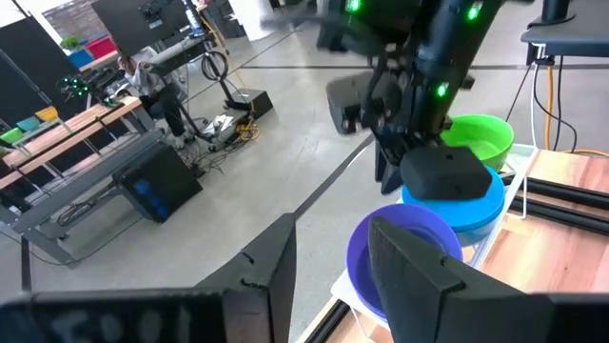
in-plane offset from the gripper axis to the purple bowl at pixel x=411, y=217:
Right 11.4 cm; down 11.9 cm.
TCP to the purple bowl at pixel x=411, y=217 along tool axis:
23.3 cm.
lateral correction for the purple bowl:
Right.
